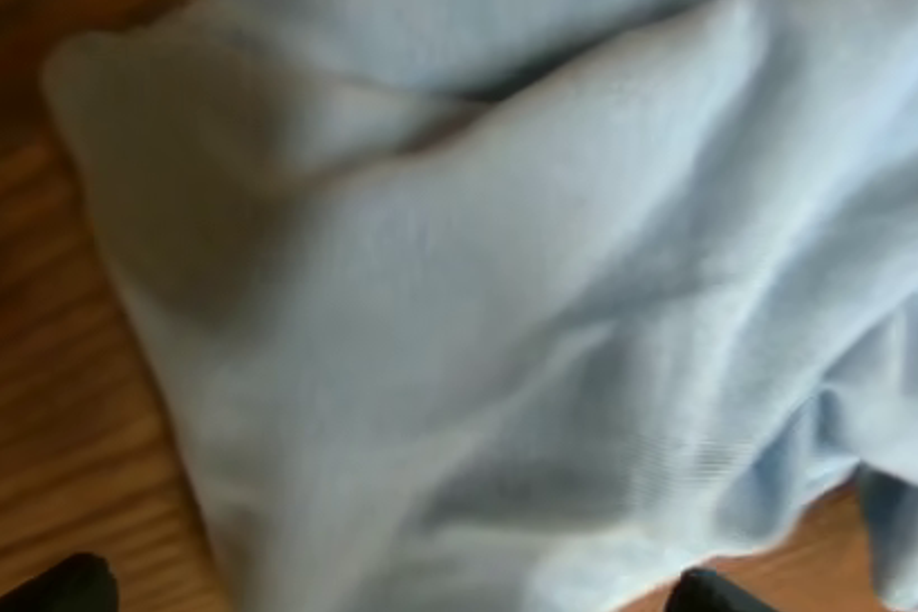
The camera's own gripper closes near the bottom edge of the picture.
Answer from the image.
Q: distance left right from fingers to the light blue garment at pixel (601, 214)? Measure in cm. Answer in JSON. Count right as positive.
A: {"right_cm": 2.9}
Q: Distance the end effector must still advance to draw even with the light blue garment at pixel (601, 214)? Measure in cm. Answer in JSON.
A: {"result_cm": 2.8}
